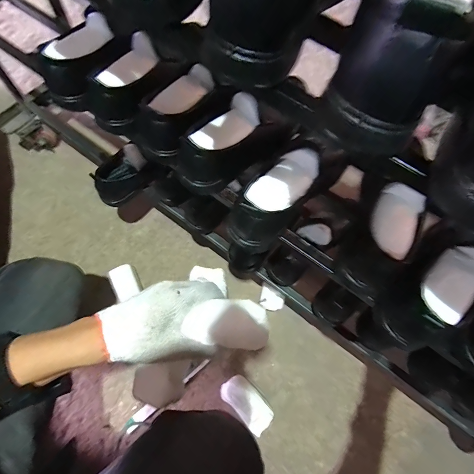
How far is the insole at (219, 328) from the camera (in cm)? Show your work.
Endpoints: (181, 324), (268, 332)
True span ≈ 10.6 cm
Span in the image = √((268 - 181)² + (332 - 324)²) = 87 px
Focal length ≈ 300 px
Depth = focal length · true span / span in the image = 300 · 10.6 / 87 = 36.6 cm
